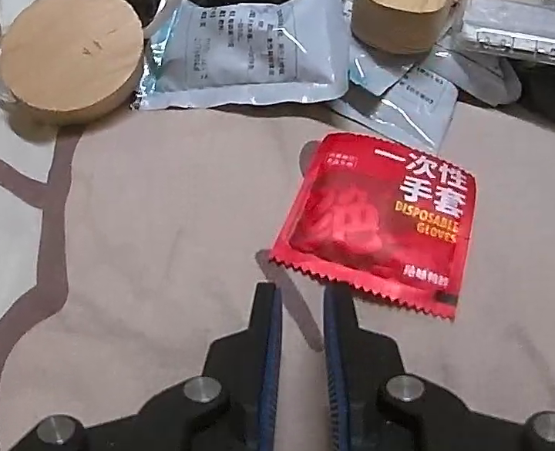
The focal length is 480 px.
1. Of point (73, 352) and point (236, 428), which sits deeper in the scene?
point (73, 352)
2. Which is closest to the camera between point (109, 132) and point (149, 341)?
point (149, 341)
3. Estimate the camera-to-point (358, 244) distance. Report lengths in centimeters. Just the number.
15.3
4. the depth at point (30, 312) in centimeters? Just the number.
13.7
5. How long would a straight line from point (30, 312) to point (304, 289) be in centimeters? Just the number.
9.0
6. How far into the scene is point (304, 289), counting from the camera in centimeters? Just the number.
15.1
